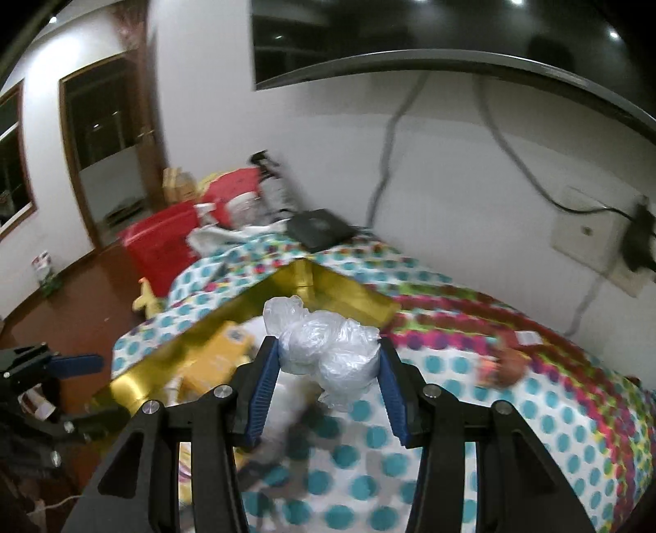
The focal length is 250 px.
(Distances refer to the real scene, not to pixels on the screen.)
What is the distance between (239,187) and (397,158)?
0.392 meters

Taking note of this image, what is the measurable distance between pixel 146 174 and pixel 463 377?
102.25 inches

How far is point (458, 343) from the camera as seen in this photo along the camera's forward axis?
10.79 inches

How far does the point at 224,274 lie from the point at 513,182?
478mm

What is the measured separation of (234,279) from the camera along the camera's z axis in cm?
39.7

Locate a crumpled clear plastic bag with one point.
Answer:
[332,351]

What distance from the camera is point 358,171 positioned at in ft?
1.392

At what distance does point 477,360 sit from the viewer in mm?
251

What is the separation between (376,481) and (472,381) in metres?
0.150

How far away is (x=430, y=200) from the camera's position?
0.352 meters

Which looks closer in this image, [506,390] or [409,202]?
[506,390]

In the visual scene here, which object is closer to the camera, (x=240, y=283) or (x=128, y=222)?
(x=240, y=283)

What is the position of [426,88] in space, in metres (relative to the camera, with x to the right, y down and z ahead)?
(0.138, -0.265, 0.258)

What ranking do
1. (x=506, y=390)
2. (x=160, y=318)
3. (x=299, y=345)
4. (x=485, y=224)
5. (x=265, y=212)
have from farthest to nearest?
(x=265, y=212)
(x=160, y=318)
(x=485, y=224)
(x=506, y=390)
(x=299, y=345)

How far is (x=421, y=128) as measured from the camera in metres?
0.300

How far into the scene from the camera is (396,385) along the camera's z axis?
0.077 meters

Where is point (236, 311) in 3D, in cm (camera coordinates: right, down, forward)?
(-10.9, 4.0, 28.7)

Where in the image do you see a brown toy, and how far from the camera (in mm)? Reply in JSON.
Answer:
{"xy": [509, 365], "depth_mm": 202}

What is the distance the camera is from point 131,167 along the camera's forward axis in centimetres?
252.5
